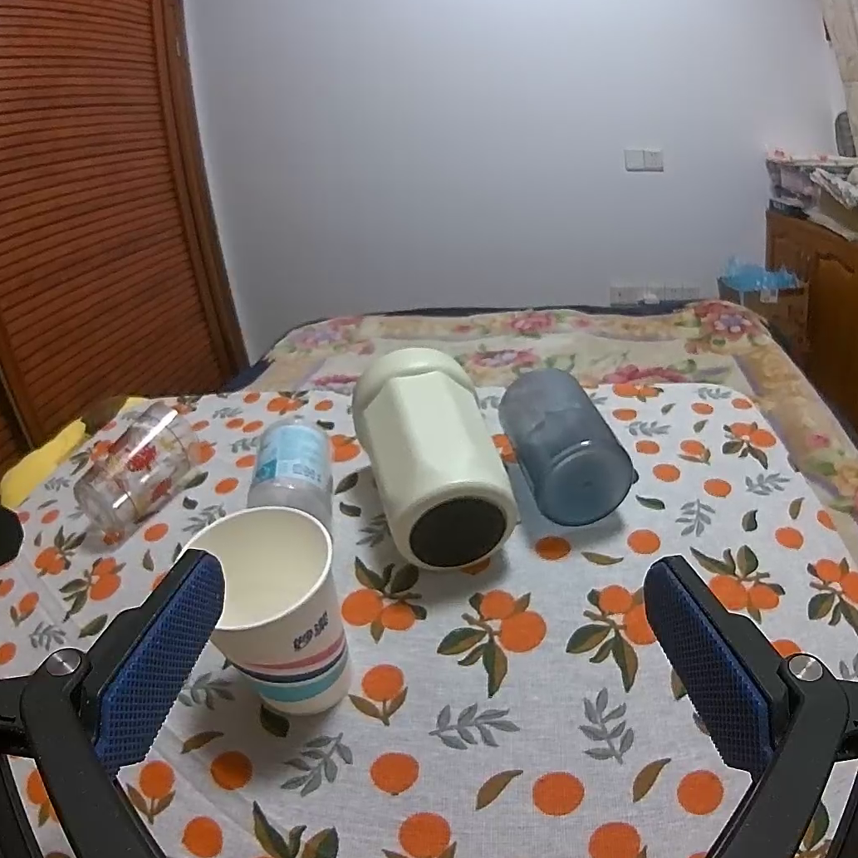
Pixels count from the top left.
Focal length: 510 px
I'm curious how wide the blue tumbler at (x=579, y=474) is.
5.9 cm
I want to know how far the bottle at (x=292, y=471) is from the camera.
30.1 cm
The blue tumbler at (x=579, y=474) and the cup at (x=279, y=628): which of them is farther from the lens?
the blue tumbler
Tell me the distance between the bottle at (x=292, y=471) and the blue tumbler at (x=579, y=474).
17.0 cm
